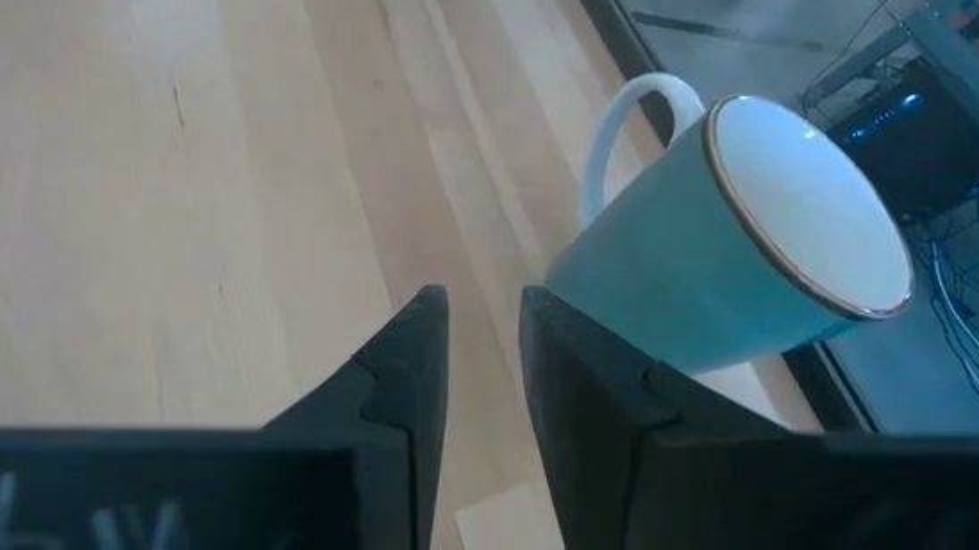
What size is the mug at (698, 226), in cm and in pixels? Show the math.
Physical size ≈ 14.0 cm
Edge pixels: (583, 187), (909, 298)
Size in pixels = √((909 − 583)² + (298 − 187)²) = 344 px
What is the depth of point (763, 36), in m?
2.800
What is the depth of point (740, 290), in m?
0.199
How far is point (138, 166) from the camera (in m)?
0.235
